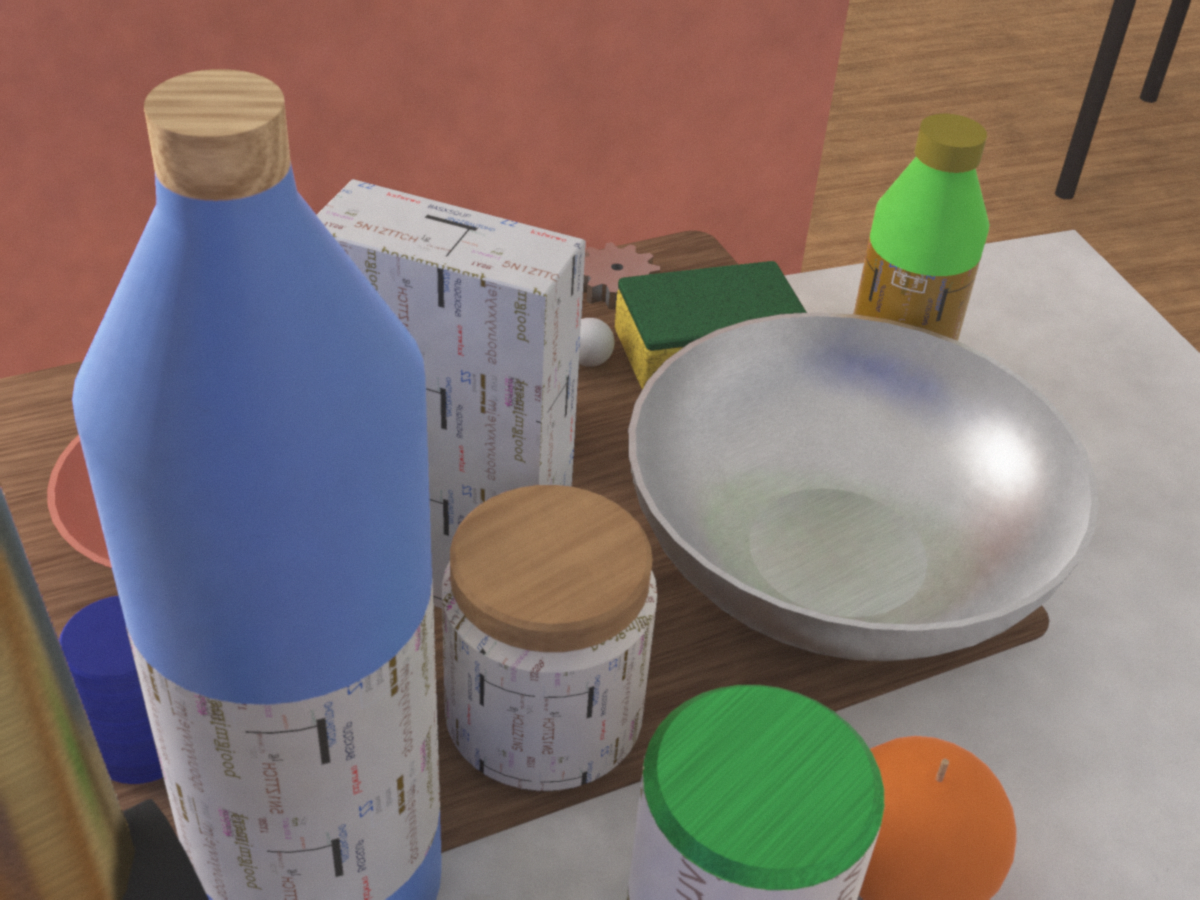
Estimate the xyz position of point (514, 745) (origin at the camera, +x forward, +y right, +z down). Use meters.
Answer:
(0.534, -0.032, 0.109)

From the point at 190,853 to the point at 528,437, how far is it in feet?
0.610

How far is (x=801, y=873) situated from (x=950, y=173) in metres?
0.356

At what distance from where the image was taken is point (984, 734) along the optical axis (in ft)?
1.942

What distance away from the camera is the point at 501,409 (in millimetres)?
535

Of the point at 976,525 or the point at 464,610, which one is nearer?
the point at 464,610

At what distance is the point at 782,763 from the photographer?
0.442m

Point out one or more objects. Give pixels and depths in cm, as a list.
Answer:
- bottle (929, 232): 66.1 cm
- jar (547, 636): 49.5 cm

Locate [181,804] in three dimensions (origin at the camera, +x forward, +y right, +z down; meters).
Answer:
(0.443, -0.128, 0.109)

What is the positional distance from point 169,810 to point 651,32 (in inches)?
28.63

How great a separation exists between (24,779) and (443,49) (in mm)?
805

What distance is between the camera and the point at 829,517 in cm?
67.3

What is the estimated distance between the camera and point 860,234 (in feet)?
6.671

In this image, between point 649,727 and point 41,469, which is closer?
point 649,727

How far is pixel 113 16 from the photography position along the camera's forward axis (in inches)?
37.08

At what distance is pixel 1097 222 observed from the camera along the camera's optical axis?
2.091m

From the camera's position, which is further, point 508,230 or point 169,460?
point 508,230

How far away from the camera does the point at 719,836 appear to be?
421 mm
